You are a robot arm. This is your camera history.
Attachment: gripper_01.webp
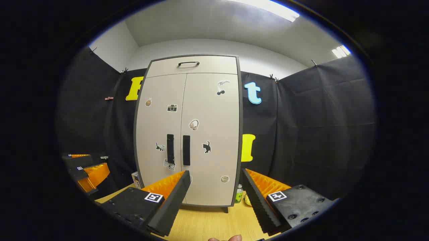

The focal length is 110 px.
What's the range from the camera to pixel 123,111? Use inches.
roughly 30.3 in
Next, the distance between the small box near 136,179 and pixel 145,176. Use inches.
roughly 5.3 in
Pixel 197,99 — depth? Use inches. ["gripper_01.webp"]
roughly 18.7 in
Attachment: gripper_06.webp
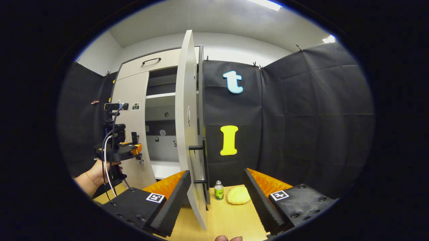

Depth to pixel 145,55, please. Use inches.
roughly 16.1 in
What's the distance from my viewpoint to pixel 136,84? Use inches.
roughly 15.5 in
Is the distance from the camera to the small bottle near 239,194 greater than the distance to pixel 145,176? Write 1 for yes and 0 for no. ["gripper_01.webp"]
1
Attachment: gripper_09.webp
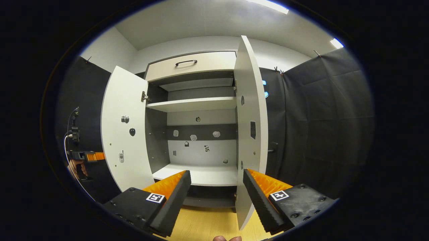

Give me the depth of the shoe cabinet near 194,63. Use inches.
roughly 18.7 in
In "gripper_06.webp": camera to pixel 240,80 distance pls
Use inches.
roughly 44.6 in
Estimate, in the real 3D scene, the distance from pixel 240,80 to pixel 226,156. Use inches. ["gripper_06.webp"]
roughly 38.1 in
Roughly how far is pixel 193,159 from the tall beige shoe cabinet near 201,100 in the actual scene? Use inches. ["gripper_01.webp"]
roughly 11.8 in
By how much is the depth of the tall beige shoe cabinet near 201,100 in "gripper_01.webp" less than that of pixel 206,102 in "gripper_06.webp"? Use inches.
21.0 in
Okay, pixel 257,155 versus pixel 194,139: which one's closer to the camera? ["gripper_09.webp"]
pixel 257,155
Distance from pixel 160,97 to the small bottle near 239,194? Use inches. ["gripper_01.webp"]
roughly 31.2 in
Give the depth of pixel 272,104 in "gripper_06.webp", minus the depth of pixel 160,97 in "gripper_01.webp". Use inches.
22.9 in
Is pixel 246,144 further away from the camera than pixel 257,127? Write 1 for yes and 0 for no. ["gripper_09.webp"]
1
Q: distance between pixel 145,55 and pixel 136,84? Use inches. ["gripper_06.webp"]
roughly 9.1 in
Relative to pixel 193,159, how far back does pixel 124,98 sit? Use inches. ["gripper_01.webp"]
roughly 13.0 in
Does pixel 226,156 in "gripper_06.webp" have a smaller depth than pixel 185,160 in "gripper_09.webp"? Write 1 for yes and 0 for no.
0
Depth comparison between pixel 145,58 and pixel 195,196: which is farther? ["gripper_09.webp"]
pixel 145,58
